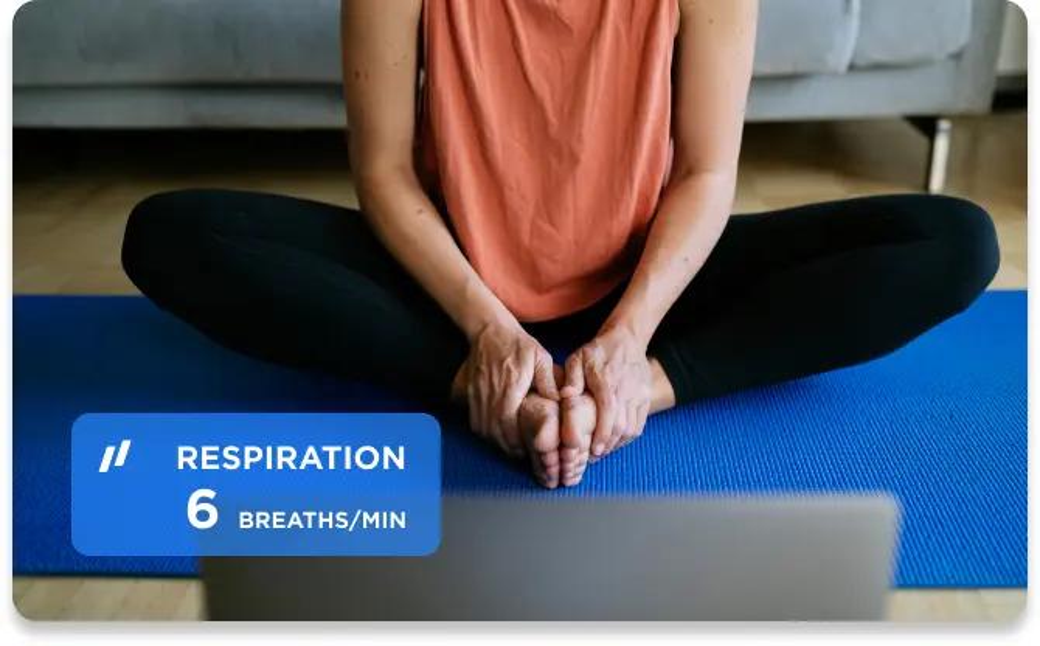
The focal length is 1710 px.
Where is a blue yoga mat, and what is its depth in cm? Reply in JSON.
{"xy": [705, 448], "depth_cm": 162.6}
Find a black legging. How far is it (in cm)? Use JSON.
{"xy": [700, 339], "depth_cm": 167.3}
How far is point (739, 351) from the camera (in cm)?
166.7
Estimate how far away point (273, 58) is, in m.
2.490
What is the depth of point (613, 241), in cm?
169.7
